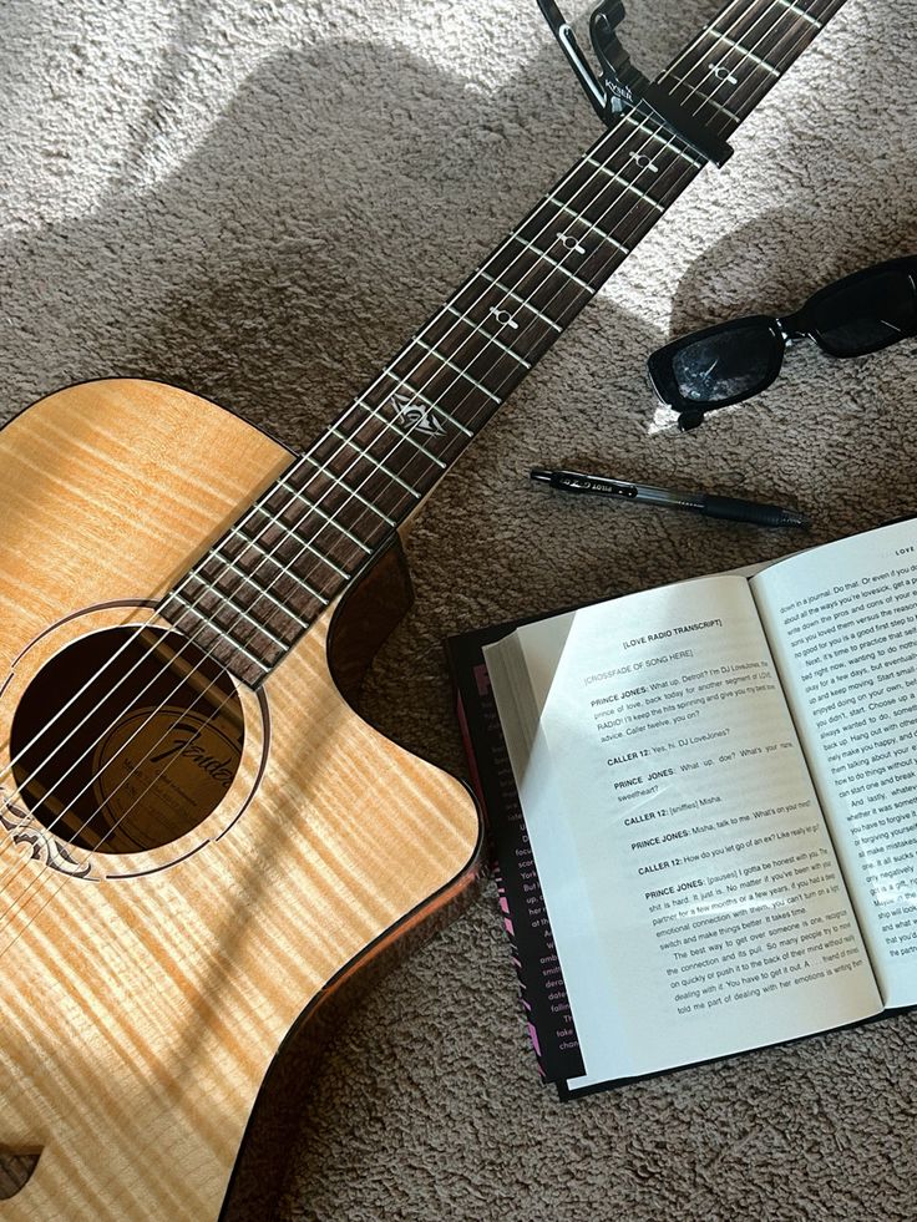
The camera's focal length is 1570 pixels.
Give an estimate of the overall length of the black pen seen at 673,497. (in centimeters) 13.5 centimeters
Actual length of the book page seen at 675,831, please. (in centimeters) 20.4 centimeters
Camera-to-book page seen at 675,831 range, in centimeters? 68.9 centimeters
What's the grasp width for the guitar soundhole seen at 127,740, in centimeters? 10.7 centimeters
